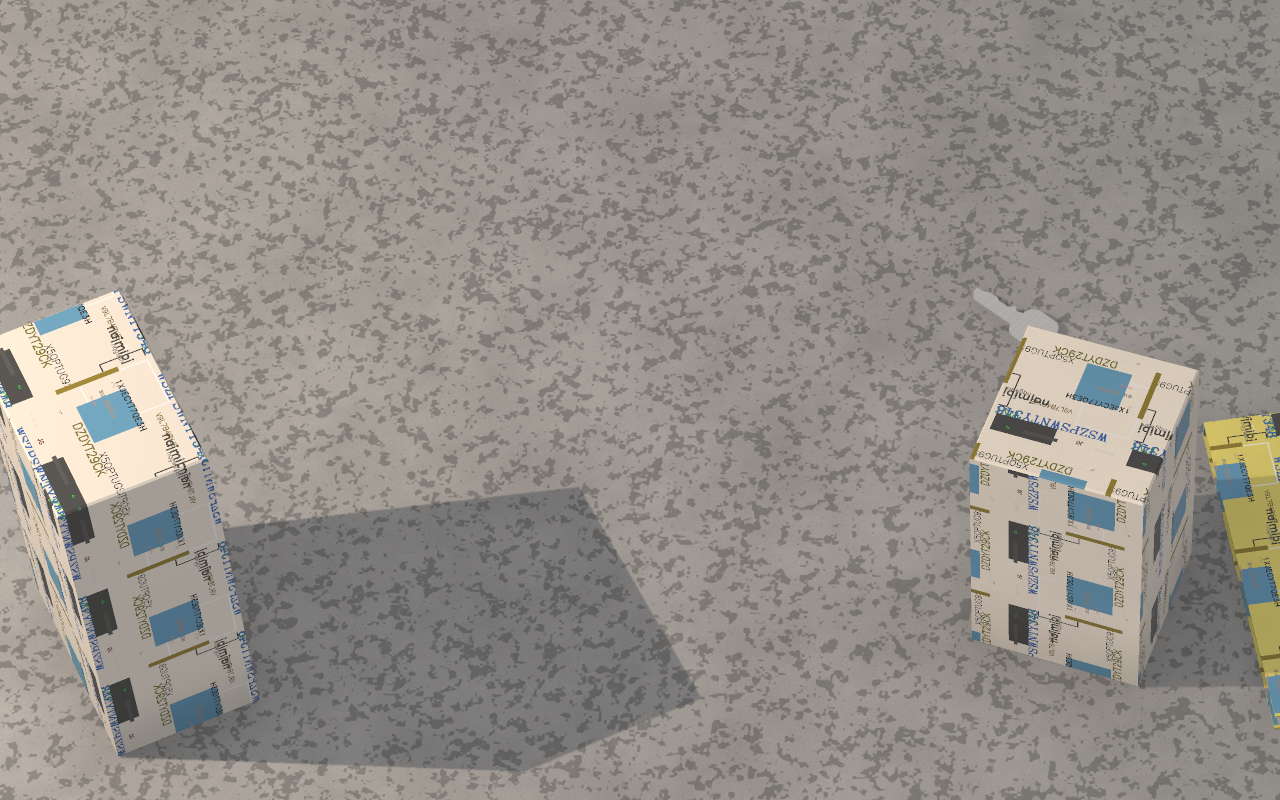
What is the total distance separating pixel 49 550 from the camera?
194.1cm

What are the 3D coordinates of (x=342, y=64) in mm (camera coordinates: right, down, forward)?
(-135, -153, 2224)

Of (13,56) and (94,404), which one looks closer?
(94,404)

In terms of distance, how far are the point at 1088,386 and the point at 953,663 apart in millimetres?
142

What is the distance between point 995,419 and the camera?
1918 mm

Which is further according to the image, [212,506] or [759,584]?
[759,584]

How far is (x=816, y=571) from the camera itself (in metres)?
2.029

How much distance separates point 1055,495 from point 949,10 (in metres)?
0.383

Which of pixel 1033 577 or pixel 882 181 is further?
pixel 882 181

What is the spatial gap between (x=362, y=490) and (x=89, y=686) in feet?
0.500

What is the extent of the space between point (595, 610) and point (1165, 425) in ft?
0.861

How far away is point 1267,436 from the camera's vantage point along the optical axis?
6.717ft

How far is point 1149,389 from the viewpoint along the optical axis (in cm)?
192.2

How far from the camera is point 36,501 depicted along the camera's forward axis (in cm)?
191.7

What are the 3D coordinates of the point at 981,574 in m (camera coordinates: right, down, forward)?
(0.137, 0.070, 1.964)

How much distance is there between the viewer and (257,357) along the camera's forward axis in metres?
2.119

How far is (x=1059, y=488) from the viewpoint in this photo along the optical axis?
190.0 cm
